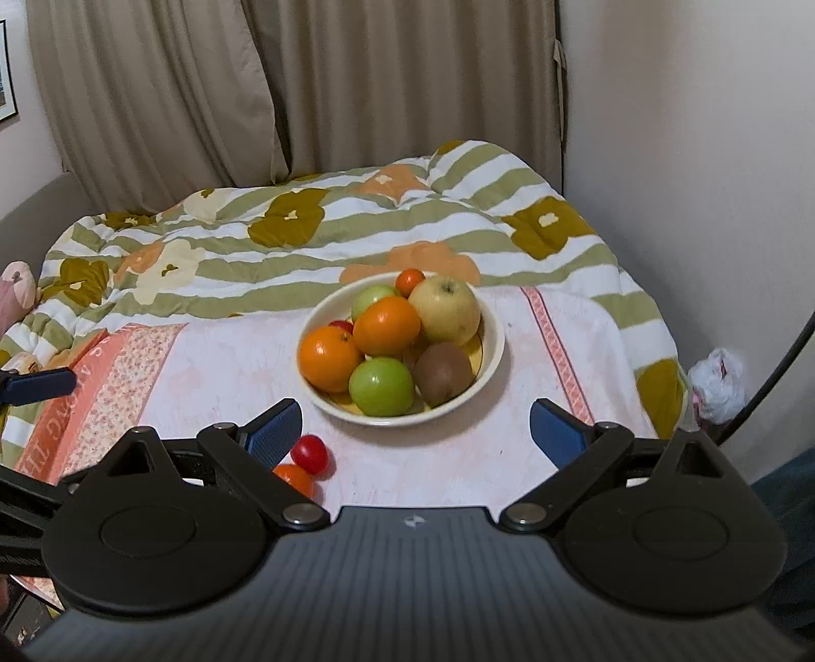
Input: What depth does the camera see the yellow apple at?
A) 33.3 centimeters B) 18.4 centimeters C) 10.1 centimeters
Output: A)
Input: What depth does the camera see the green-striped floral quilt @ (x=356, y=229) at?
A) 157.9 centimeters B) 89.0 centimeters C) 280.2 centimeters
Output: B)
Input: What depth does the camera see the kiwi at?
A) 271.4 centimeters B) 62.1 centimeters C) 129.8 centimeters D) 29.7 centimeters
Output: D)
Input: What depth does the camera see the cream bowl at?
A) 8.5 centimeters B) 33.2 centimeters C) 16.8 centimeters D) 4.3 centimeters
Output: B)
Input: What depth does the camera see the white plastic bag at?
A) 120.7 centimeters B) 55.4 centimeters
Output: B)
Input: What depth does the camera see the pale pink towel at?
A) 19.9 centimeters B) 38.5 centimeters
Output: B)
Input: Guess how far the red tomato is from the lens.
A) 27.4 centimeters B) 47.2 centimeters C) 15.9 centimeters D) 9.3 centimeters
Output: A)
